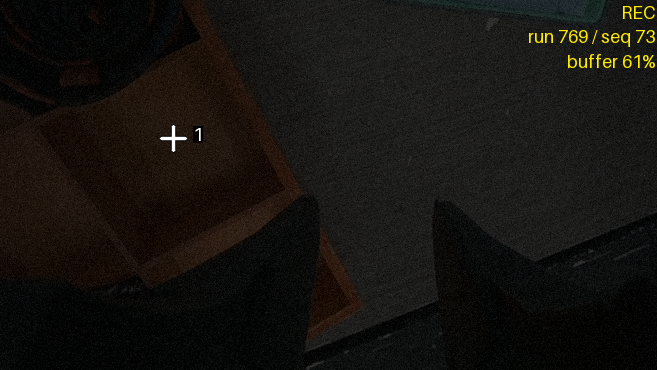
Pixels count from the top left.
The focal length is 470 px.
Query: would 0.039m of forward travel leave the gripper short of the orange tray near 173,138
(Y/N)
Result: Y
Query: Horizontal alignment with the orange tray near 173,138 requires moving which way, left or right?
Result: left
